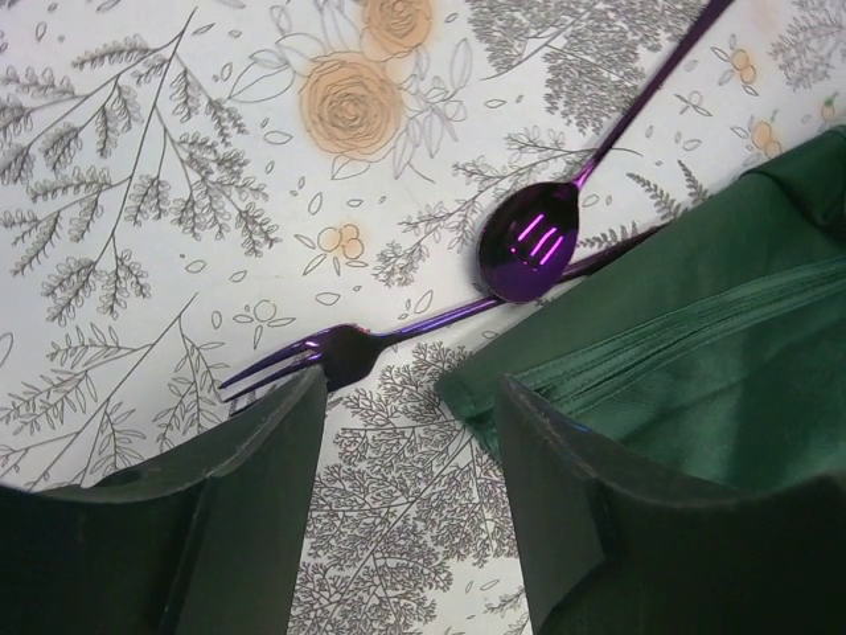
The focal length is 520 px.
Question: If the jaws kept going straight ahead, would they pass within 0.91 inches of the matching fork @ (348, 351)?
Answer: no

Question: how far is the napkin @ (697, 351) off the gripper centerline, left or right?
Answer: right 5.3 inches

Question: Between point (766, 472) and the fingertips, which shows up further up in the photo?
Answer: the fingertips

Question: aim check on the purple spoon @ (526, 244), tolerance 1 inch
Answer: no

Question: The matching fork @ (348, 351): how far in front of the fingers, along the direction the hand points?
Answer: around 1.6 inches

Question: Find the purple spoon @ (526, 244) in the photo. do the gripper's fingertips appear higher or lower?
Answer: lower

